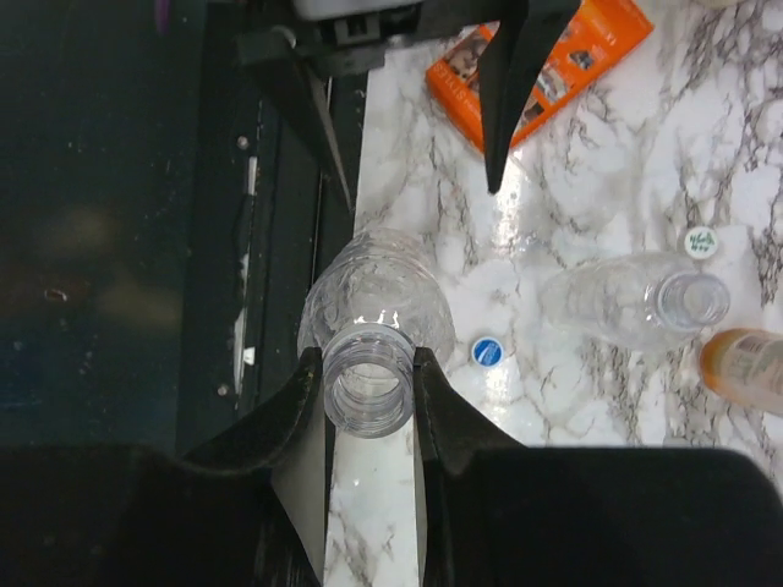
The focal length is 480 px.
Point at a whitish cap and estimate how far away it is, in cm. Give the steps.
Position in the image: (699, 242)
Edges: (684, 243), (717, 243)
Size in pixels = 717 - 684 = 33 px
Actual size ≈ 2.8 cm
Distance = focal length × actual size / size in pixels = 480 × 2.8 / 33 = 40.7 cm
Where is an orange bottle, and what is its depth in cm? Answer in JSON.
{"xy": [746, 367], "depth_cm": 36.2}
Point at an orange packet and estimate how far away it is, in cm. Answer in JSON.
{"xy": [563, 71], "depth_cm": 41.5}
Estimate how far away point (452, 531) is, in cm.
5.6
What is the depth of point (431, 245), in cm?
45.1
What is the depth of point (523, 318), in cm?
44.5
